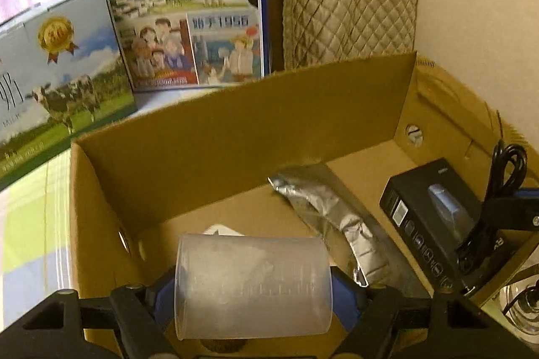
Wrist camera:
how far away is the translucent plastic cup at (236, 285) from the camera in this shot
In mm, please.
around 127 mm
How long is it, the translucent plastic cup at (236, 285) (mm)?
around 67 mm
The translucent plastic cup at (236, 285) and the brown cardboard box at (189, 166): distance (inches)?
around 6 in
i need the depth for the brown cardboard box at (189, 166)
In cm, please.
around 26 cm
